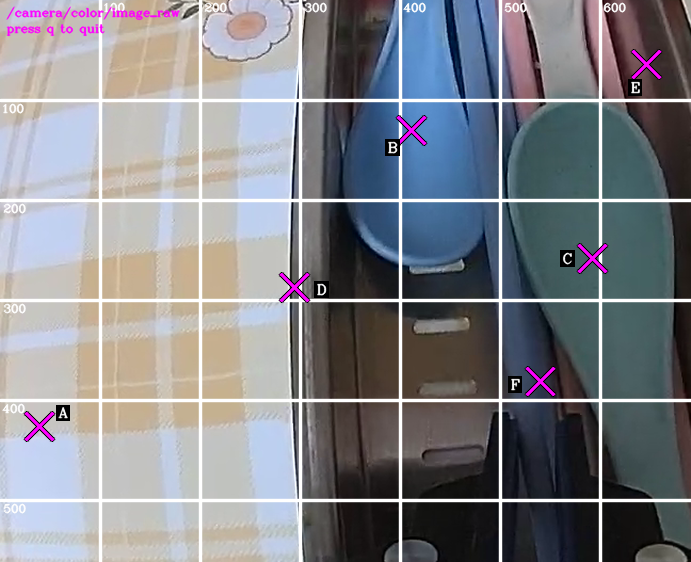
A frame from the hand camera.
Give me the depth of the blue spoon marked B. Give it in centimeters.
16.7 centimeters.
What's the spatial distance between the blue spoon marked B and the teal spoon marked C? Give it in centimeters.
5.9 centimeters.
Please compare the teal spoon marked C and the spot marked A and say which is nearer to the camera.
The teal spoon marked C.
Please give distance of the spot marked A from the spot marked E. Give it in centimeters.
19.0 centimeters.
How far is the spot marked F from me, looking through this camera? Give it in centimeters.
13.7 centimeters.
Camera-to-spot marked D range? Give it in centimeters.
13.0 centimeters.
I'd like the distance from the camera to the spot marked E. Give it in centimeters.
14.9 centimeters.
